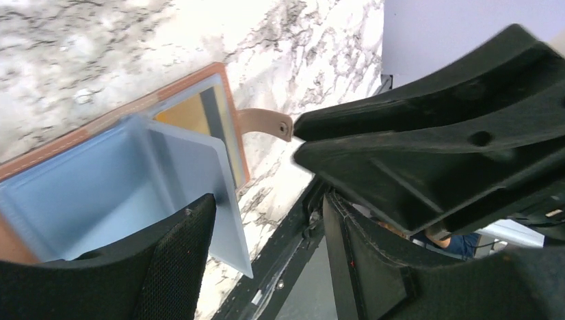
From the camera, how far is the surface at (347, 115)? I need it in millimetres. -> 152 mm.
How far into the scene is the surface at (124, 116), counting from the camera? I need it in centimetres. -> 15.4 cm.
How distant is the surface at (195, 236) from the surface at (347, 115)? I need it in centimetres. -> 9.3 cm.
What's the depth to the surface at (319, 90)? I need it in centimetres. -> 36.1 cm.
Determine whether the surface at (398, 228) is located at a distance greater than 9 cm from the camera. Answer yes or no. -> Yes.
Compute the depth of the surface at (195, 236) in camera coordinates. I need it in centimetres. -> 11.5 cm.
